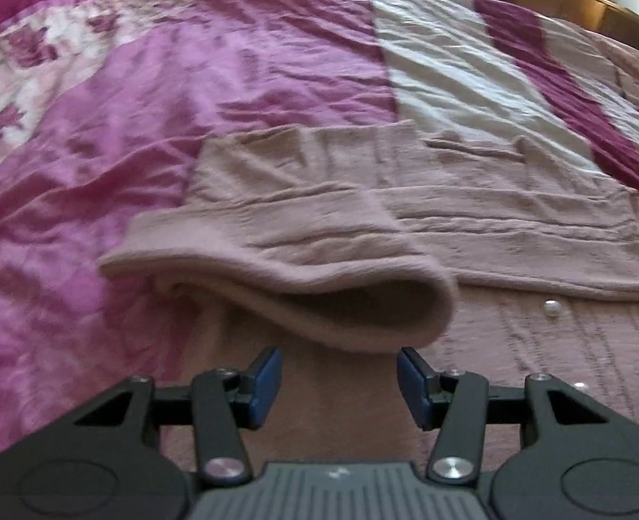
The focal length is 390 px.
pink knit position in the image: x=517, y=210
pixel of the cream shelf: No cream shelf in view.
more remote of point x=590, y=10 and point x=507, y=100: Point x=590, y=10.
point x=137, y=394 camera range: 0.083 metres.
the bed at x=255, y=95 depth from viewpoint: 0.412 metres.
